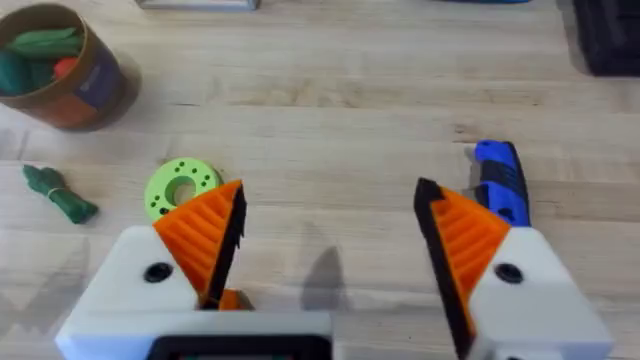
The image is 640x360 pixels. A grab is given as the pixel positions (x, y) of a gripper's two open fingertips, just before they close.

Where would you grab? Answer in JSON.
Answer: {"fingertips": [[49, 209], [76, 182]]}

